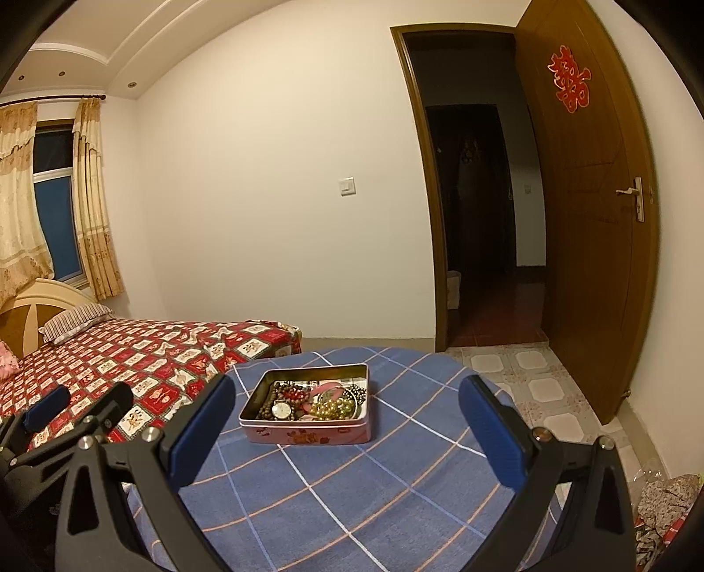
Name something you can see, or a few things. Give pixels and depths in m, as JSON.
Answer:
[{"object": "tin", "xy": [307, 406], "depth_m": 0.426}]

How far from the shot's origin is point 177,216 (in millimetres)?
1774

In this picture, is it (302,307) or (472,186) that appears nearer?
(302,307)

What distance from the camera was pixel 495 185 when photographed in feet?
8.042

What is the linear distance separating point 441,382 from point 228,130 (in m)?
1.917

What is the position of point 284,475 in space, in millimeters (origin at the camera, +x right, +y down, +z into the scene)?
(-79, 234, 299)

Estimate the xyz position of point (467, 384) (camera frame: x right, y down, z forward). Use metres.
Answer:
(0.053, 0.036, 0.105)

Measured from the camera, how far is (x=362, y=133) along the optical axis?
4.227 ft

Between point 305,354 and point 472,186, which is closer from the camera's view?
point 305,354

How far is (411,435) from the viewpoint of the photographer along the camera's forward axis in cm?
33.9

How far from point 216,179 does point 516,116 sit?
10.316 feet

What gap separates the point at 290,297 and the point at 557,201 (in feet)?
5.865

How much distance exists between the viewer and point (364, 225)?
4.815 feet

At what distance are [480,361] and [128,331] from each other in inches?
74.70

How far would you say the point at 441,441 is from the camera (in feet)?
1.025

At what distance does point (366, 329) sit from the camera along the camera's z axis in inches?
66.17

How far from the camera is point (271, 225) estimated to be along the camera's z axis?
1.607 metres

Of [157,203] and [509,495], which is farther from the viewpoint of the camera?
[157,203]
